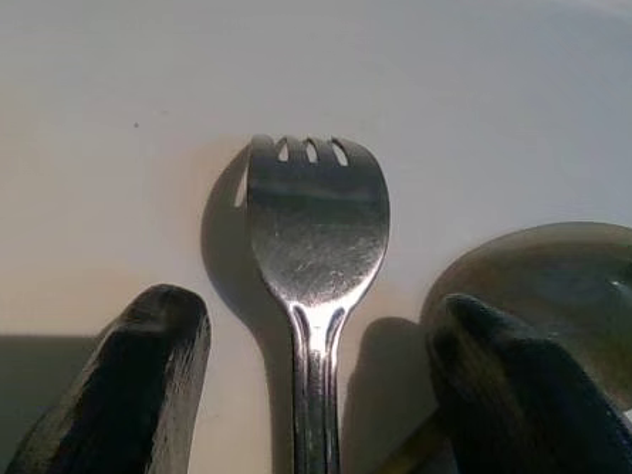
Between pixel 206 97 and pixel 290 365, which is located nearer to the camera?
pixel 290 365

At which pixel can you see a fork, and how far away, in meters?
[314,249], 0.111 meters

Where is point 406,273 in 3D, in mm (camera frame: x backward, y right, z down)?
(-123, 19, 8)

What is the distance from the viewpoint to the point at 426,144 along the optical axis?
15.4 centimetres

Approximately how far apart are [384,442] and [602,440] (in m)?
0.04

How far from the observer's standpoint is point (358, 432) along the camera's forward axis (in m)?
0.10

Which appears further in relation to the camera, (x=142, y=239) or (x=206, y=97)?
(x=206, y=97)

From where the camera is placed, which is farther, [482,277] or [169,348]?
[482,277]

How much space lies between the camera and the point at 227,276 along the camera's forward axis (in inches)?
4.62

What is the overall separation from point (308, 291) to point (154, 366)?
0.04m

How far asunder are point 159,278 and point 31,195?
0.04 meters

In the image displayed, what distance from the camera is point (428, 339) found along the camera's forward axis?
109 mm

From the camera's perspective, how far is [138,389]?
6.9 centimetres

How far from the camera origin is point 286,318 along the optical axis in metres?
0.11

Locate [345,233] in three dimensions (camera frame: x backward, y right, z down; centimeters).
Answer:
(-11.4, 0.6, -0.1)

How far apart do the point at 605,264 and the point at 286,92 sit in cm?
8.9

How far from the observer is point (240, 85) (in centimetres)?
16.0

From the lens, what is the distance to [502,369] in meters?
0.08
